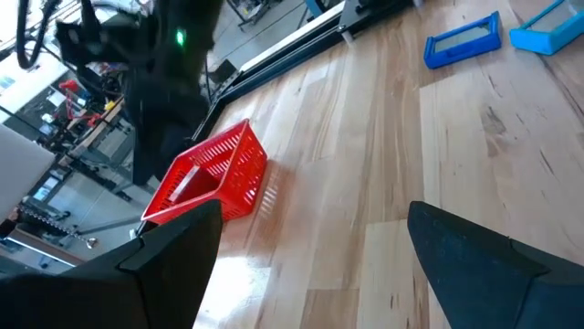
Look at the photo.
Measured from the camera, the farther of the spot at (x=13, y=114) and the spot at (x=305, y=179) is the spot at (x=13, y=114).
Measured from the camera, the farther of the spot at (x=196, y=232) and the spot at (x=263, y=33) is the spot at (x=263, y=33).
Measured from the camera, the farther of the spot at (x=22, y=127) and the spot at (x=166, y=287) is the spot at (x=22, y=127).
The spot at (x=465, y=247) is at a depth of 3.2 inches.
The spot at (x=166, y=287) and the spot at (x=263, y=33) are 166.9 inches apart.
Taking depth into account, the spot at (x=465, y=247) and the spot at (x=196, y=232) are 2.9 inches apart.
